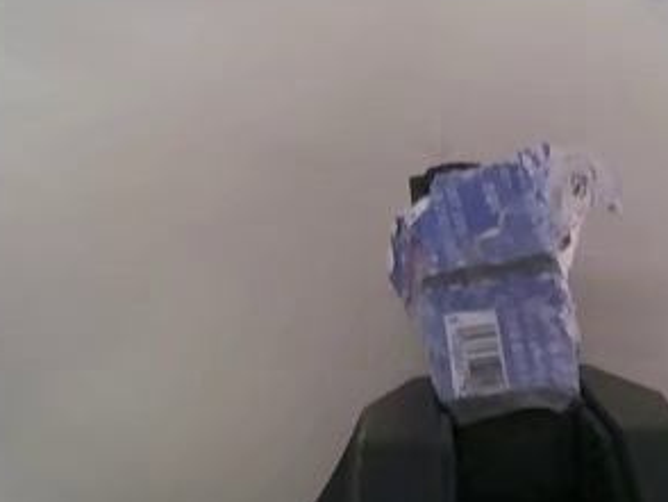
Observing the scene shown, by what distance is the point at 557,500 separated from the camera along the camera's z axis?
0.080m

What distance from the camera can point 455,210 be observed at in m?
0.096

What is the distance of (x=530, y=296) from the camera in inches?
3.46

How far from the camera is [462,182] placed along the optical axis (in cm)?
9.8

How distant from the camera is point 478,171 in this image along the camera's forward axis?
0.098 m

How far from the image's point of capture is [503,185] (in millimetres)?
96

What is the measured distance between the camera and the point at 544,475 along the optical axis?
0.080 m

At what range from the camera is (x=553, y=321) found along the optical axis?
86 millimetres
